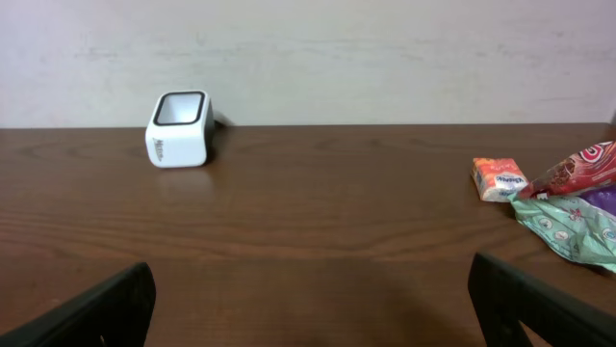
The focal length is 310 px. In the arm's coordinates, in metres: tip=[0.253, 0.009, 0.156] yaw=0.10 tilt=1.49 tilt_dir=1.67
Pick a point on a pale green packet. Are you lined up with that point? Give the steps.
Pale green packet: pixel (574, 226)
Spot straight below the gripper: below the picture
Error right in the picture ≈ 0.264 m
Error up in the picture ≈ 0.182 m
Picture right, in the arm's axes = (cos(yaw), sin(yaw)) = (cos(0.10), sin(0.10)) = (0.995, 0.100)
Picture up, in the arm's axes = (-sin(yaw), cos(yaw)) = (-0.100, 0.995)
Move = error right × picture right + error up × picture up = 0.264 × (0.995, 0.100) + 0.182 × (-0.100, 0.995) = (0.244, 0.207) m
Goal = tip + move = (0.253, 0.009) + (0.244, 0.207) = (0.497, 0.216) m
Length of the move = √(0.244² + 0.207²) = 0.320 m
Lined up (within 0.02 m)? 0.320 ≥ 0.02, so no
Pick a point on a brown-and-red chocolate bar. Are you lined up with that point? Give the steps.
Brown-and-red chocolate bar: pixel (584, 172)
Spot straight below the gripper: below the picture
Error right in the picture ≈ 0.280 m
Error up in the picture ≈ 0.211 m
Picture right, in the arm's axes = (cos(yaw), sin(yaw)) = (cos(0.10), sin(0.10)) = (0.995, 0.100)
Picture up, in the arm's axes = (-sin(yaw), cos(yaw)) = (-0.100, 0.995)
Move = error right × picture right + error up × picture up = 0.280 × (0.995, 0.100) + 0.211 × (-0.100, 0.995) = (0.258, 0.238) m
Goal = tip + move = (0.253, 0.009) + (0.258, 0.238) = (0.511, 0.247) m
Length of the move = √(0.258² + 0.238²) = 0.351 m
Lined up (within 0.02 m)? 0.351 ≥ 0.02, so no
